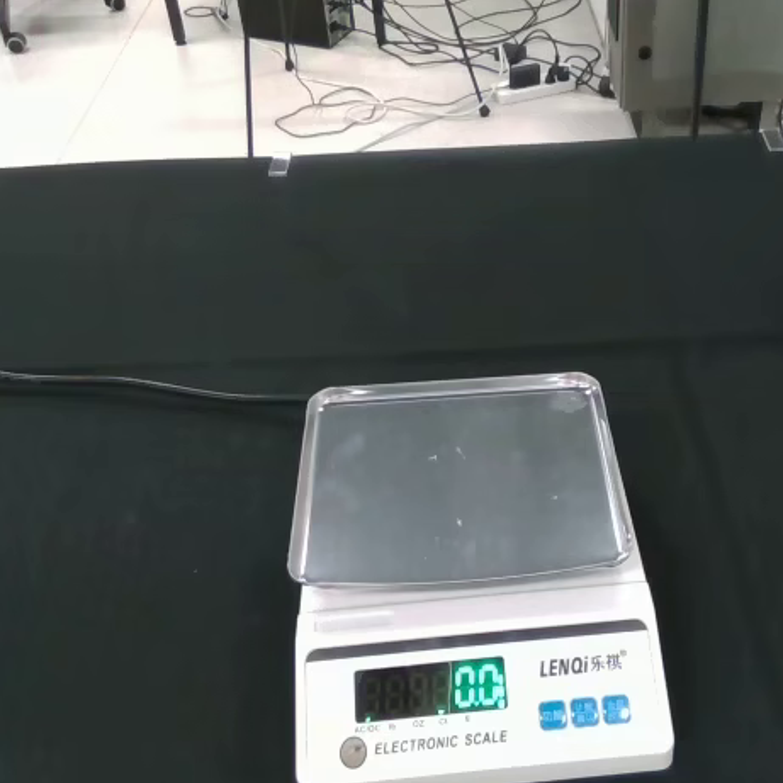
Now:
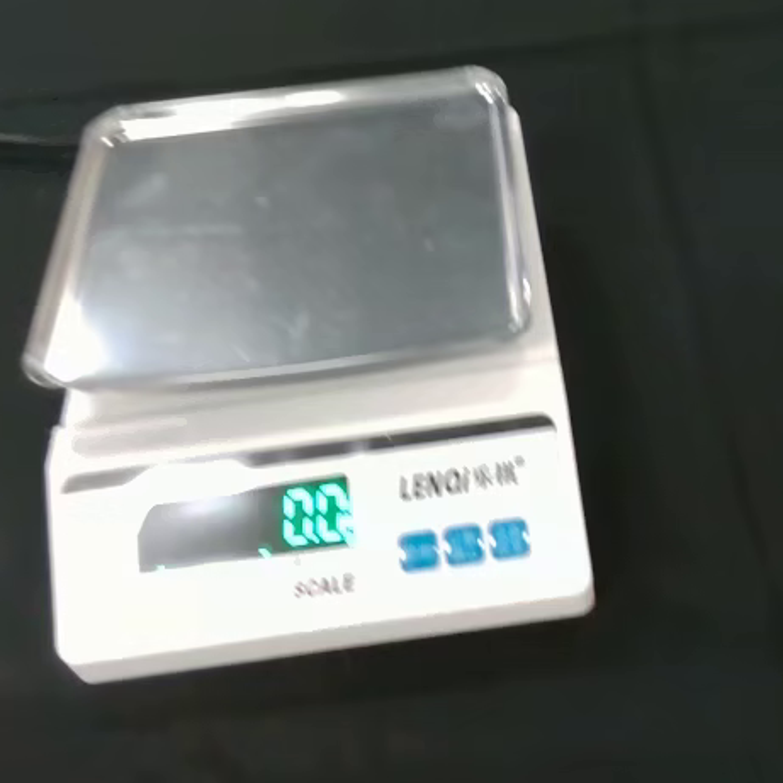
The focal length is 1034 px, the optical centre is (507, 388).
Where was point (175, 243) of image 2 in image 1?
[377, 486]
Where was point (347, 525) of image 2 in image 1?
[499, 694]
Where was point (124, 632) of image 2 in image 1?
[345, 765]
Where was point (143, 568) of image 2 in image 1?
[358, 719]
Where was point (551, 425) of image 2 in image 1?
[644, 627]
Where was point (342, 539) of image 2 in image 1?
[495, 704]
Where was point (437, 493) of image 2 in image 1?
[565, 673]
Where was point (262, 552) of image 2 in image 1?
[440, 711]
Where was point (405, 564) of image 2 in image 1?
[543, 724]
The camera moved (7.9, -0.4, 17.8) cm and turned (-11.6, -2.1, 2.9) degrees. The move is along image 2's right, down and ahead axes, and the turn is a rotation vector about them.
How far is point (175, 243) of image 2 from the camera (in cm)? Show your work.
Same point in image 1: (377, 486)
Lens distortion: small
Without the rotation = (377, 486) rotated by (11.6, 2.1, -2.9) degrees = (415, 282)
Shift in x = 415 - 175 = 240 px
Pixels from centre = 415 - 507 = -92 px
Depth = (focal length * move right - pixels from centre * move ahead) / shift = (1034 * 7.9 - (-92) * 17.8) / 240 = (8168.6 - (-1637.6)) / 240 = 9806.2 / 240 = 40.9 cm
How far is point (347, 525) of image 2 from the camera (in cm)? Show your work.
Same point in image 1: (499, 694)
Lens distortion: small
Without the rotation = (499, 694) rotated by (11.6, 2.1, -2.9) degrees = (546, 476)
Shift in x = 546 - 347 = 199 px
Pixels from centre = 546 - 507 = 39 px
Depth = (focal length * move right - pixels from centre * move ahead) / shift = (1034 * 7.9 - 39 * 17.8) / 199 = (8168.6 - 694.2) / 199 = 7474.4 / 199 = 37.6 cm
